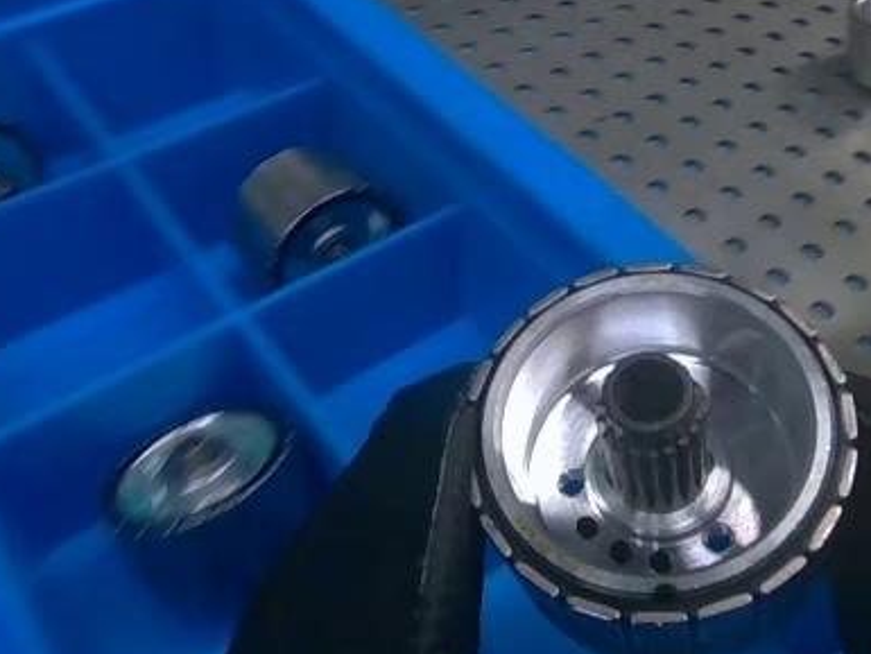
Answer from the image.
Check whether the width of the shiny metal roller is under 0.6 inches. No.
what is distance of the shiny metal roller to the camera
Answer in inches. 3.1
